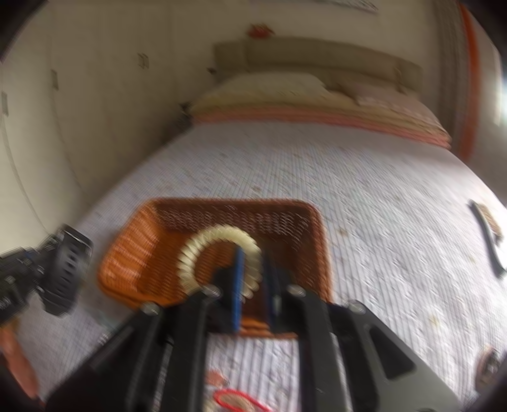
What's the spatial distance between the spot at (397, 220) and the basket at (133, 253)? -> 49.5 cm.
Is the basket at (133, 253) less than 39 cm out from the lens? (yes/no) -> Yes.
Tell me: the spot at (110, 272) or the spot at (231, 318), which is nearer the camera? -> The spot at (231, 318).
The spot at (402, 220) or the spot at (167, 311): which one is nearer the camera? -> The spot at (167, 311).
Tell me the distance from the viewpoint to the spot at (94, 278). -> 24.9 cm.
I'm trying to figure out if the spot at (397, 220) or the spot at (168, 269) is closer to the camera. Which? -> The spot at (168, 269).
